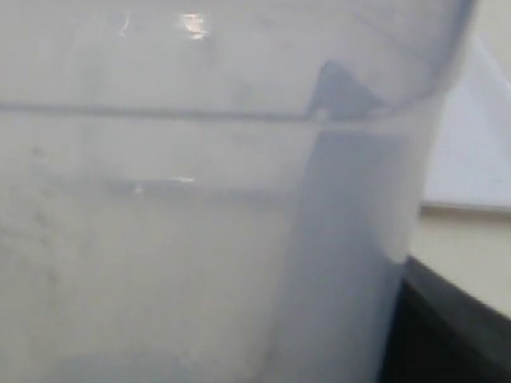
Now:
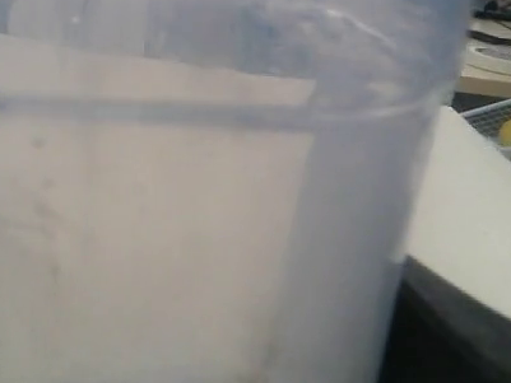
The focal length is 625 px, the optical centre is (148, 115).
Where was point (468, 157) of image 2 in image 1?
out of view
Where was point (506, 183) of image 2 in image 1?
out of view
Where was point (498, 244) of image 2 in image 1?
out of view
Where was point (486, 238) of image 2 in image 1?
out of view
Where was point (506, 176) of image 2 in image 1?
out of view
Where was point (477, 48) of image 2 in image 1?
out of view
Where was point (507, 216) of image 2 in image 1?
out of view
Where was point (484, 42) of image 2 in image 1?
out of view
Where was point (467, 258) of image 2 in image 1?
out of view
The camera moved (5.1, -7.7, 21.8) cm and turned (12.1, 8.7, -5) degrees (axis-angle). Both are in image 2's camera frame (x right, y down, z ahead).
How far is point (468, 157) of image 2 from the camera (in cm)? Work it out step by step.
Same point in image 1: out of view, so can't triangulate
Depth by eye ≈ 53.9 cm
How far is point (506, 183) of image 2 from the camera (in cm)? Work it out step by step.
Same point in image 1: out of view, so can't triangulate
Depth by eye ≈ 49.6 cm
